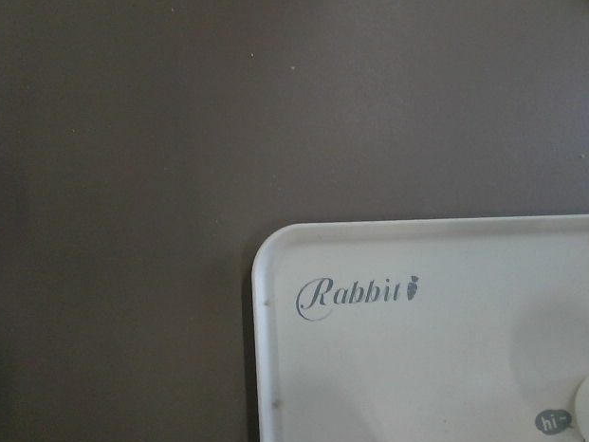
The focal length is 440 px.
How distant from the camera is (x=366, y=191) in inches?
13.38

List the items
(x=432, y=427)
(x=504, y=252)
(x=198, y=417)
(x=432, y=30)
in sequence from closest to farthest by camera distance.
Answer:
(x=198, y=417)
(x=432, y=427)
(x=504, y=252)
(x=432, y=30)

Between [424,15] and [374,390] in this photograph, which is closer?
[374,390]

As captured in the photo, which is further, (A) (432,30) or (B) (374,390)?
(A) (432,30)

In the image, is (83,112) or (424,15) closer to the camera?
(83,112)

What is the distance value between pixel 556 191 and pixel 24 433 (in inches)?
16.58

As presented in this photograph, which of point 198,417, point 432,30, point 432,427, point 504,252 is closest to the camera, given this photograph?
point 198,417

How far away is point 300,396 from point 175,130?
0.676ft

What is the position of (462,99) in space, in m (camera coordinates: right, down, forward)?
(0.144, -0.104, 0.378)

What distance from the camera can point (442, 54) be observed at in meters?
0.383

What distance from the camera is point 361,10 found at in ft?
1.256

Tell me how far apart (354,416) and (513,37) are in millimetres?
348

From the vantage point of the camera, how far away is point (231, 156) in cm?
33.0

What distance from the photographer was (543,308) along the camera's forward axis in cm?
33.7

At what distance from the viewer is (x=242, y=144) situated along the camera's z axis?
0.334 meters

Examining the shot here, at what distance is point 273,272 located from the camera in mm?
308

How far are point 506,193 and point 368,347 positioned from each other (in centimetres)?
16.9

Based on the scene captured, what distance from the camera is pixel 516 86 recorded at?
0.382m

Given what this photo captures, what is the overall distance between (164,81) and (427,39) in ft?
0.748

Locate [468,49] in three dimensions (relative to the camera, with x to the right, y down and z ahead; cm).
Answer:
(15.0, -14.8, 38.2)

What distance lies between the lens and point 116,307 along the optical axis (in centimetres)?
28.8

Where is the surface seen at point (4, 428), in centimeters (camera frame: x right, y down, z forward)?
(-17.5, 12.5, 26.3)

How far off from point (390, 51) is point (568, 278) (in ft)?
0.769
